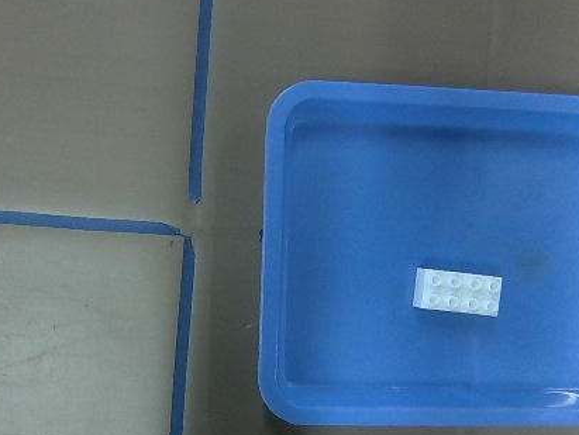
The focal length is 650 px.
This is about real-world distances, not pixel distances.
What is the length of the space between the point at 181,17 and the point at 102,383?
299mm

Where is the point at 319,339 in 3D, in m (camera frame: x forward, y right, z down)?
(0.536, 0.024, 0.101)

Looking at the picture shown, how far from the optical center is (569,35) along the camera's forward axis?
23.00 inches

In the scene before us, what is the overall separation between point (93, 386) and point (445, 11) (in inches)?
16.56

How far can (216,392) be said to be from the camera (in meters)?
0.520

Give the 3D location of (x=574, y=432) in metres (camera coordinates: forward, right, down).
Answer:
(0.574, 0.243, 0.185)

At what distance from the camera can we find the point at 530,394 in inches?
22.00

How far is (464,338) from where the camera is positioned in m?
0.558

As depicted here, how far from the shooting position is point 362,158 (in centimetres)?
54.7

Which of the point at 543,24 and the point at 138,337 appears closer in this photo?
the point at 138,337

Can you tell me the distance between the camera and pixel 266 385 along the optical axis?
497 mm

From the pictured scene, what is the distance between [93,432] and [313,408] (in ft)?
0.576

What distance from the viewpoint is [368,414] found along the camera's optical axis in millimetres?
513

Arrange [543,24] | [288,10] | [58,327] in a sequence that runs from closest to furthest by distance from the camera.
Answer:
[58,327], [288,10], [543,24]

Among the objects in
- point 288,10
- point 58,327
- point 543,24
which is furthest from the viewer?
point 543,24

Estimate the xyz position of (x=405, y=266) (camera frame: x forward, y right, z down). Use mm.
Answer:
(551, 95, 41)

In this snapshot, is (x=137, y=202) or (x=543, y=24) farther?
(x=543, y=24)

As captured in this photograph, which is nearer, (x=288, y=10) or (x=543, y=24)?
(x=288, y=10)

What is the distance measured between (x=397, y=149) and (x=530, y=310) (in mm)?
177

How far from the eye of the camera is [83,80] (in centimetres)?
51.0

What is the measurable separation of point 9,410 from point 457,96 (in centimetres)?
43.0

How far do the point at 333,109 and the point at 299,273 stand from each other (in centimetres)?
13.5

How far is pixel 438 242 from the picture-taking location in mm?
557
